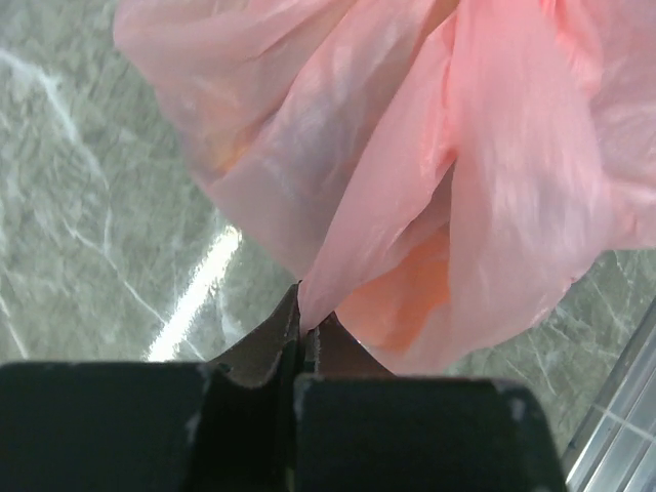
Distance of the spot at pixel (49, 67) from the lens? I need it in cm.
about 24.9 cm
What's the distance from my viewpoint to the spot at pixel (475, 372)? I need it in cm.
about 28.8 cm
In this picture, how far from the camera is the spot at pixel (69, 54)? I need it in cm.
about 25.0 cm
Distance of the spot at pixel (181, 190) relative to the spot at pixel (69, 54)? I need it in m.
about 0.109 m
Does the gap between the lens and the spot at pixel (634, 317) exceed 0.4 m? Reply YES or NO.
NO
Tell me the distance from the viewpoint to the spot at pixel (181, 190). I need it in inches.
about 10.3 in
